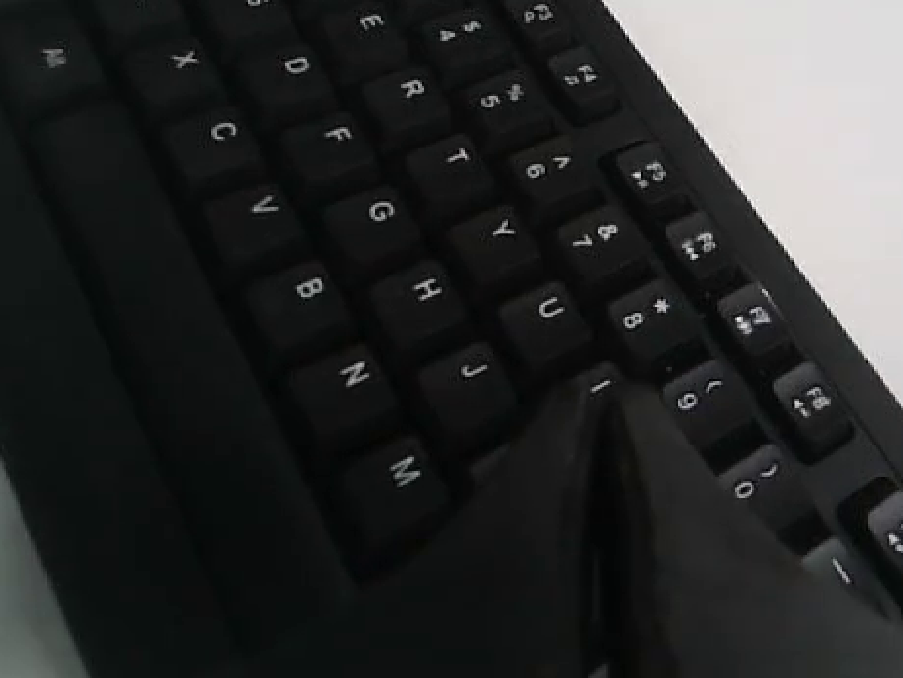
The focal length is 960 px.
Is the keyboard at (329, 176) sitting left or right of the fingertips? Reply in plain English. Easy: left.
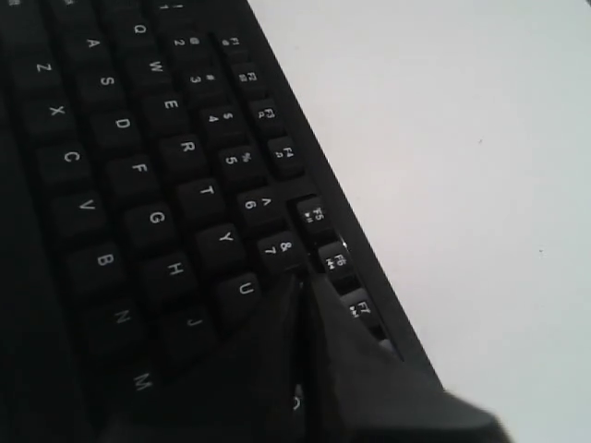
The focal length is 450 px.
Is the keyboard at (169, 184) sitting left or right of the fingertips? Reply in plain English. Easy: left.
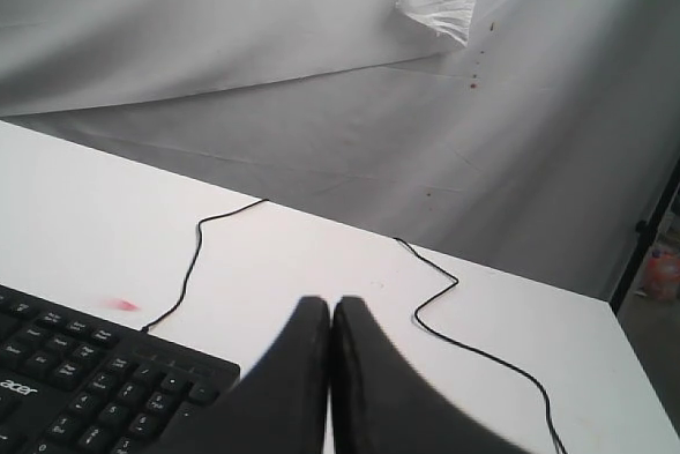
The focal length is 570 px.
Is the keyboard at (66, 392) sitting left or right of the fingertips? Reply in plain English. Easy: left.
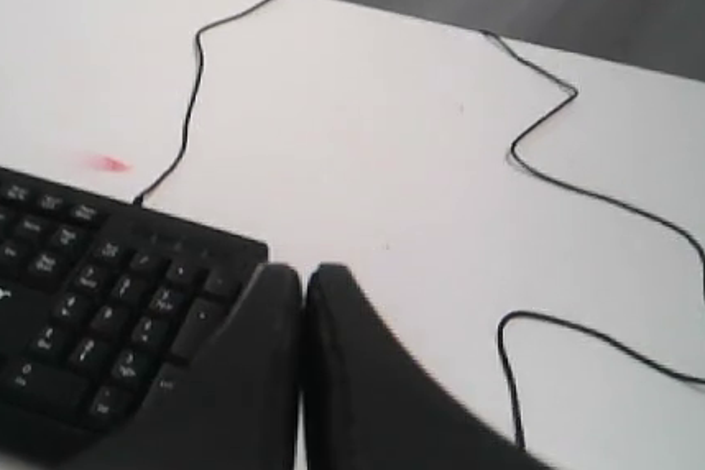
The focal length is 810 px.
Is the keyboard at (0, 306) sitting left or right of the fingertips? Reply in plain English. Easy: left.
